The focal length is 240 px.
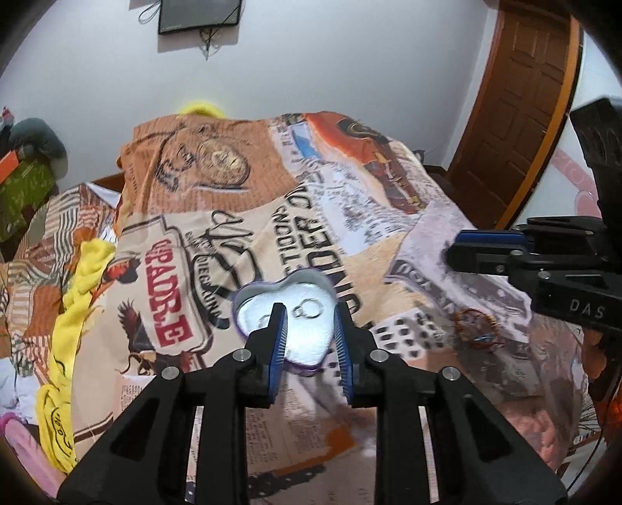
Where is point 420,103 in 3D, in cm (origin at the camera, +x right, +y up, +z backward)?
(82.6, 112.0, -142.3)

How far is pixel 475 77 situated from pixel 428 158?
0.961 meters

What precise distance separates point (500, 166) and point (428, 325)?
1.943 m

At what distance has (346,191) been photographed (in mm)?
405

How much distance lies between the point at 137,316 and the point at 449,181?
94.93 inches

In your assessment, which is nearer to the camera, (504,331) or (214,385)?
(214,385)

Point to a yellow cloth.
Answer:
(74, 310)

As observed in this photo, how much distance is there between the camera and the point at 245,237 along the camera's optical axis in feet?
1.066

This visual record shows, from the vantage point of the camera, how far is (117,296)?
19.4 cm

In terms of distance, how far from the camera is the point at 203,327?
0.218 metres

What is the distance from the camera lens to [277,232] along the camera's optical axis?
304mm

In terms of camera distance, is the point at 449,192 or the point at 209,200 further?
the point at 449,192

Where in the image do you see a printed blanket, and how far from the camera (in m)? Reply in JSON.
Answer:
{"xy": [350, 217], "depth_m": 0.346}

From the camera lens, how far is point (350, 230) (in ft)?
1.074

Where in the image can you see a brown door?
[521,108]

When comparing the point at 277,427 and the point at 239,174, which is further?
the point at 239,174

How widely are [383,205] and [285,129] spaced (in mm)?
441

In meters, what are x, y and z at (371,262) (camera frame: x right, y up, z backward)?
(0.071, -0.015, -0.281)

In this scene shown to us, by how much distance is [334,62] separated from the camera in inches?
41.78

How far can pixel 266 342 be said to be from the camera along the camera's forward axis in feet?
0.290

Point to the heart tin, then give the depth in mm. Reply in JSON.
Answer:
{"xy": [310, 340], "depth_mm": 201}
